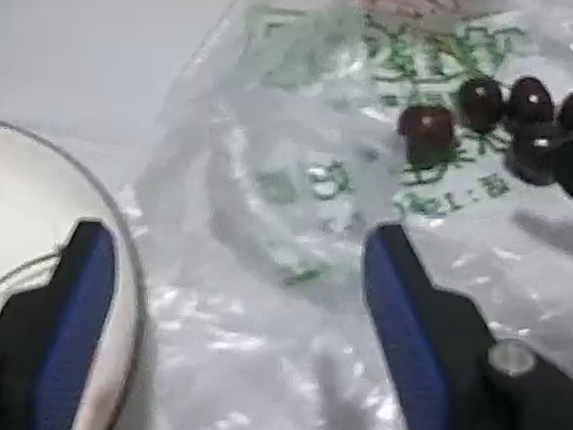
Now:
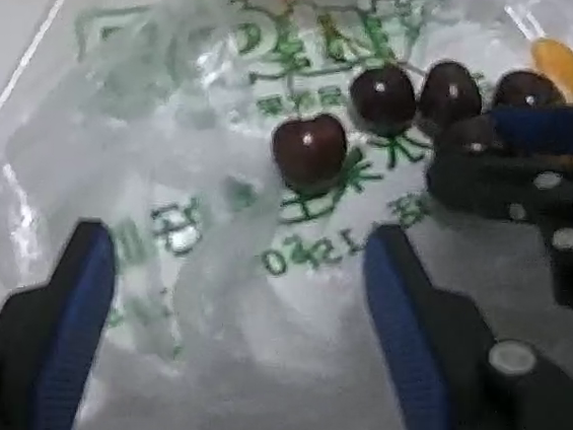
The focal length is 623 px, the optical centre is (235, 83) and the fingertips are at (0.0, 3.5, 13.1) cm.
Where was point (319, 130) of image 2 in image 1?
[435, 115]
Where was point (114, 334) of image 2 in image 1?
[271, 255]
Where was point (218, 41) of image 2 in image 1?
[349, 46]
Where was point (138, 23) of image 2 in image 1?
[297, 23]
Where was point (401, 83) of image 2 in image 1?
[494, 90]
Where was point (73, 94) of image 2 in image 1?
[245, 71]
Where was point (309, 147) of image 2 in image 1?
[428, 127]
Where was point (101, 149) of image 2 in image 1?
[266, 115]
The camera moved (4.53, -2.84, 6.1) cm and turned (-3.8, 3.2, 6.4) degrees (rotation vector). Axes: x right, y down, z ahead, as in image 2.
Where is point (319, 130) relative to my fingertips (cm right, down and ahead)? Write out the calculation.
In image 1: (435, 115)
Lens distortion: too large to triangulate
Depth by eye ≈ 21.1 cm
Right of the camera = (x - centre x) * depth / focal length = (319 - 235) * 21.1 / 623 = 2.8 cm
Down from the camera = (y - centre y) * depth / focal length = (130 - 83) * 21.1 / 623 = 1.6 cm
Offset = (right, down, depth) - fingertips = (2.8, 1.6, 21.1) - (0.0, 3.5, 13.1) = (2.8, -1.9, 8.0) cm
Is that point where the fingertips would close? no
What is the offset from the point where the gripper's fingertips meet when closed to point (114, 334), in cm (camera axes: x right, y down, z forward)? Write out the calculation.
In image 1: (271, 255)
Lens distortion: too large to triangulate
Depth by eye ≈ 17.4 cm
Right of the camera ≈ -3.6 cm
Down from the camera ≈ 7.5 cm
Offset = (right, down, depth) - fingertips = (-3.6, 7.5, 17.4) - (0.0, 3.5, 13.1) = (-3.6, 4.0, 4.3) cm
Is that point where the fingertips would close? no
